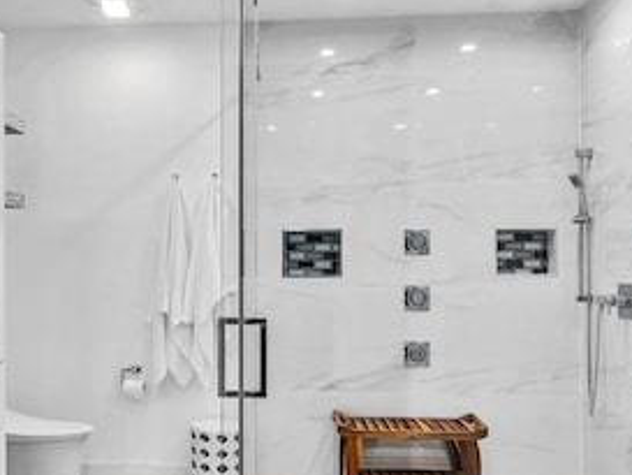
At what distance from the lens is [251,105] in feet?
7.95

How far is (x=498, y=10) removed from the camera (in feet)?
8.61

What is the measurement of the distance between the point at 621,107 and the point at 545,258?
518mm

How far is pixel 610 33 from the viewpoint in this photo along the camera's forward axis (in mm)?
2592

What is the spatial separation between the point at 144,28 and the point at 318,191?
1.97 m

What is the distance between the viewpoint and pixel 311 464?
270 centimetres

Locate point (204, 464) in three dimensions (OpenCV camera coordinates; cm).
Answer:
(-57, 117, 371)

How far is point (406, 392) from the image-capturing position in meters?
2.69

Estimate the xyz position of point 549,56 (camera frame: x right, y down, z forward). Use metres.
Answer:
(0.73, -0.58, 2.64)

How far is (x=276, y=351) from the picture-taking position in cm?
273

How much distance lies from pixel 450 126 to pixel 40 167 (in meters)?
2.44

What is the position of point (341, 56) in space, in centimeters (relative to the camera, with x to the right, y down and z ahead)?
(7, -63, 275)

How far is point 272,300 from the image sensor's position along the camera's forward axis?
268 centimetres

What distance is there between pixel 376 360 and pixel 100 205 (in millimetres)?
2057

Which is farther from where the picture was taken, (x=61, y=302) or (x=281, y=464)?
(x=61, y=302)

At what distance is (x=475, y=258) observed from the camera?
8.70ft

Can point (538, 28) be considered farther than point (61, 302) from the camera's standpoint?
No

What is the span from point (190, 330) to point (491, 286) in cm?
184

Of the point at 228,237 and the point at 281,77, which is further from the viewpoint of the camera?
the point at 228,237

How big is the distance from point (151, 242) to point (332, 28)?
180 cm

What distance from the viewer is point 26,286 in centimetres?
402
